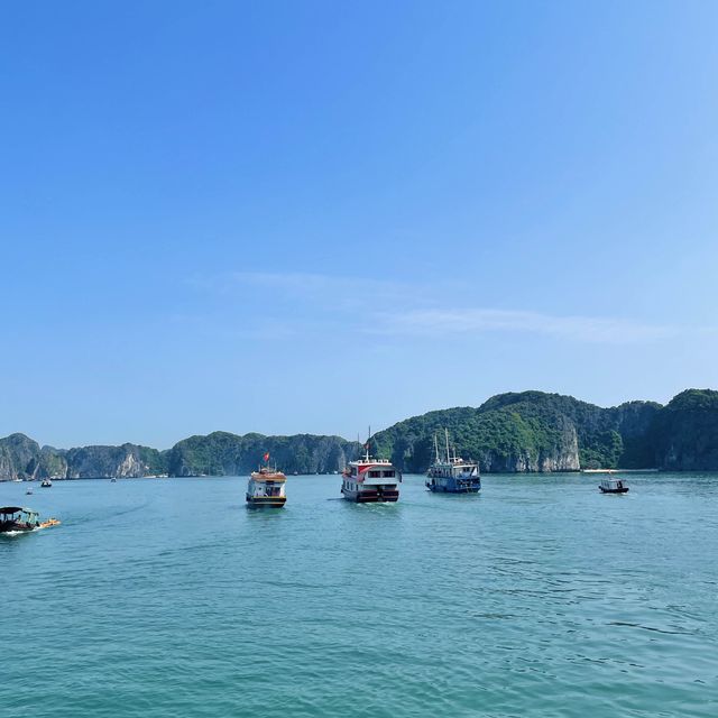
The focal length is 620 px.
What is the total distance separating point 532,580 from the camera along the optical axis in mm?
39688

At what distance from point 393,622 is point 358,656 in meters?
5.25

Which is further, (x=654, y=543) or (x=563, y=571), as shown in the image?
(x=654, y=543)

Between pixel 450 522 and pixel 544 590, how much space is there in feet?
141

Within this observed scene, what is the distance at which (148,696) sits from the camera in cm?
2173

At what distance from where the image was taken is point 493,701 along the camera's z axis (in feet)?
67.5

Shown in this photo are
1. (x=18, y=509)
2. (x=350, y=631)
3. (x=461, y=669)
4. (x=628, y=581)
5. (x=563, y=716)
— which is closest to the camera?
(x=563, y=716)

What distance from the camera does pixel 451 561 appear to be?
47.9 metres

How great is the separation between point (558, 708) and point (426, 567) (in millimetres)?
25917

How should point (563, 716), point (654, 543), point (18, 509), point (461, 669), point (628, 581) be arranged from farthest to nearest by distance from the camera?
point (18, 509) > point (654, 543) > point (628, 581) > point (461, 669) > point (563, 716)

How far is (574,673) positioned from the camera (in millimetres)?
23078

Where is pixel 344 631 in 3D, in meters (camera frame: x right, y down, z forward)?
(-0.65, 12.65, 28.84)

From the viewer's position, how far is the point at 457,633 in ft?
92.4

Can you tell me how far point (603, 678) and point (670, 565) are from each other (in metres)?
25.1

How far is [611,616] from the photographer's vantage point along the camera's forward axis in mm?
30656

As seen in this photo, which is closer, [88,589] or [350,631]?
[350,631]

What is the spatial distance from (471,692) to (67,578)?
33722 mm

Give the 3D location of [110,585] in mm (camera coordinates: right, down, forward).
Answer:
(-16443, 14958, 41062)

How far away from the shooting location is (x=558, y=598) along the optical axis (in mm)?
34406

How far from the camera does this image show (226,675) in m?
23.5

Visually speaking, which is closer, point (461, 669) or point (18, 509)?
point (461, 669)

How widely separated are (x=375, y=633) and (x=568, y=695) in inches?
384

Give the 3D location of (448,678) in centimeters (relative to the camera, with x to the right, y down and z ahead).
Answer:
(327, 1170, 2275)
